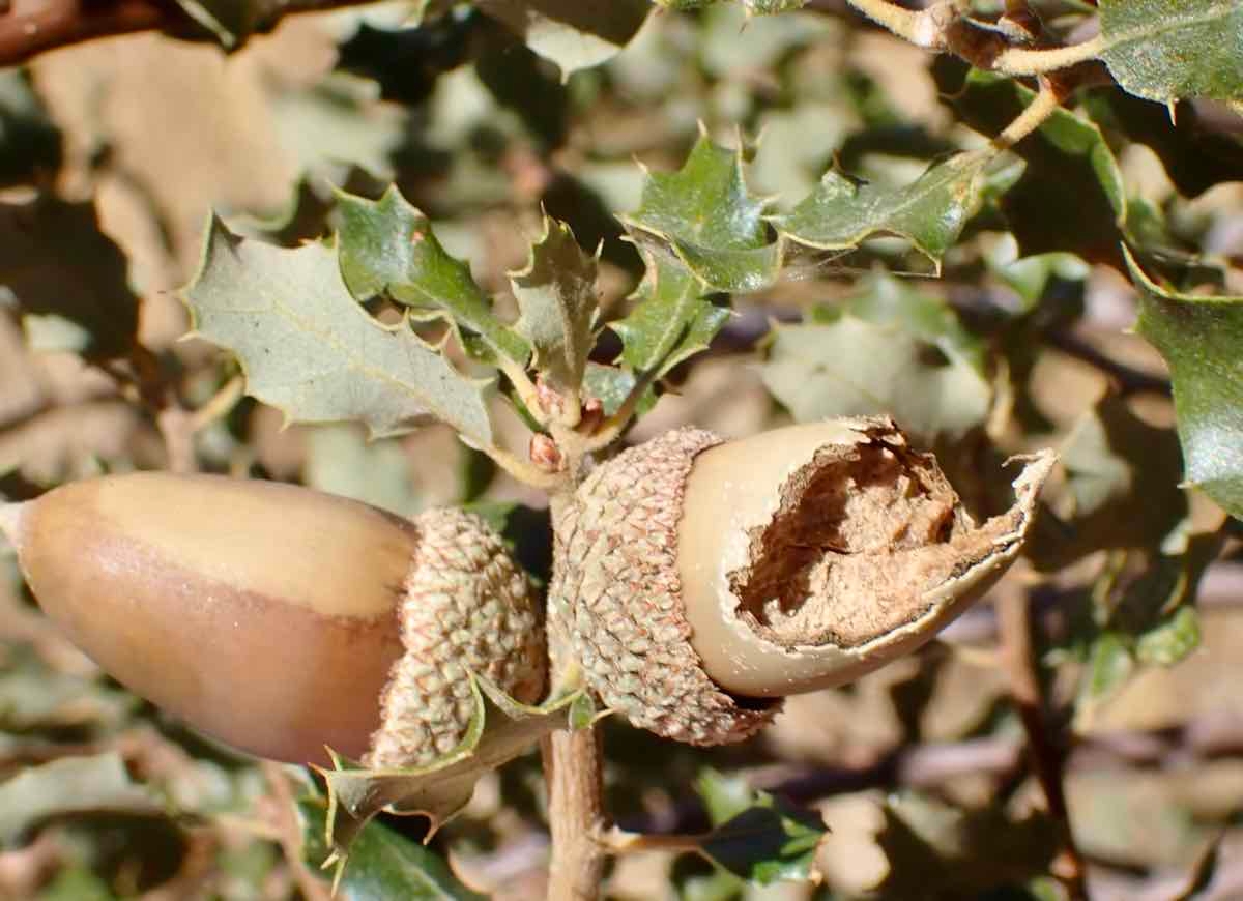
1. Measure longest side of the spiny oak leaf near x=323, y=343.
It's 0.019m long.
